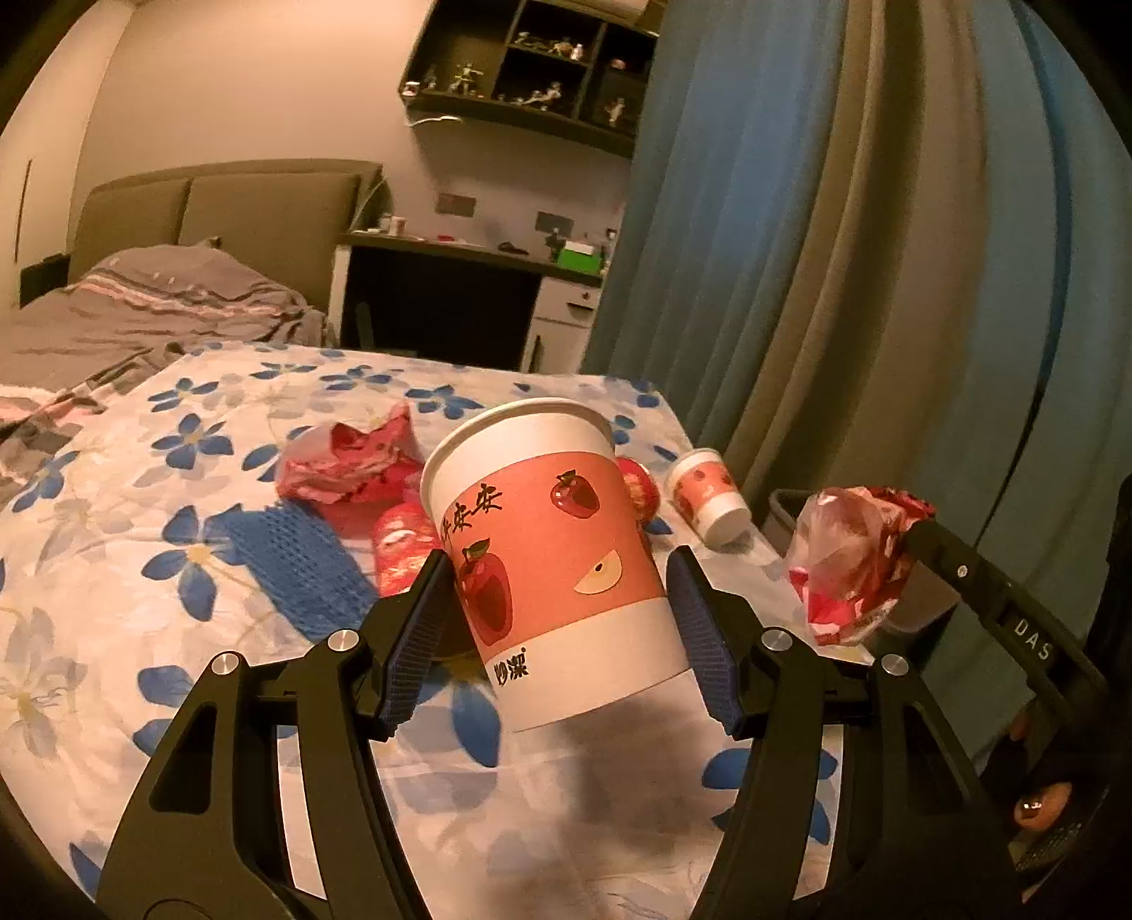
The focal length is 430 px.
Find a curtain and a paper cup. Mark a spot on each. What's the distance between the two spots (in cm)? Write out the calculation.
Curtain: pixel (779, 247), depth ≈ 59.1 cm
Paper cup: pixel (559, 560), depth ≈ 9.6 cm
Difference in the image plane ≈ 51.4 cm
Depth difference = 59.1 − 9.6 = 49.5 cm
Straight-line distance = √(difference in the image plane² + depth difference²) = √(51.4² + 49.5²) = 71.4 cm
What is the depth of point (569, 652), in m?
0.087
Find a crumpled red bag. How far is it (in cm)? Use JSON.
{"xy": [340, 463], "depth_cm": 28.9}
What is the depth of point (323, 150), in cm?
135.2
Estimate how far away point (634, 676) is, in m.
0.085
